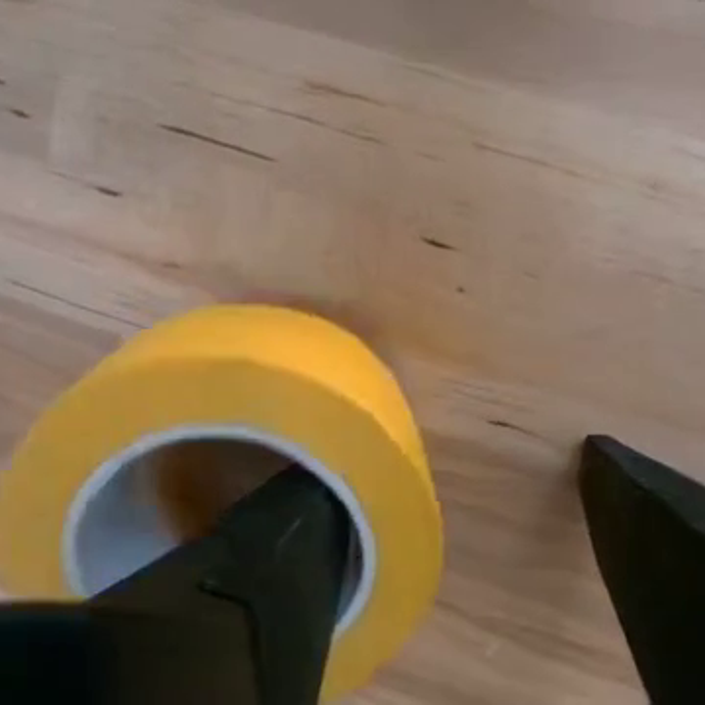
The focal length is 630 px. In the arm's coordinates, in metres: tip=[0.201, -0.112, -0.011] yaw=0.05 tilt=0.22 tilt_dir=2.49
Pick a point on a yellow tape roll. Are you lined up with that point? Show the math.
Yellow tape roll: pixel (247, 373)
Spot straight below the gripper: (479, 450)
Error right in the image ≈ -0.027 m
Error up in the image ≈ 0.021 m
Image right, in the arm's axes = (cos(yaw), sin(yaw)) = (cos(0.05), sin(0.05)) = (0.999, 0.050)
Image up, in the arm's axes = (-sin(yaw), cos(yaw)) = (-0.050, 0.999)
Move = error right * image right + error up * image up = -0.027 * (0.999, 0.050) + 0.021 * (-0.050, 0.999) = (-0.028, 0.020) m
New position = tip + move = (0.201, -0.112) + (-0.028, 0.020) = (0.173, -0.092) m
Distance to move = sqrt((-0.028)^2 + 0.020^2) = 0.034 m
Lined up (within 0.02 m)? 0.034 >= 0.02, so no
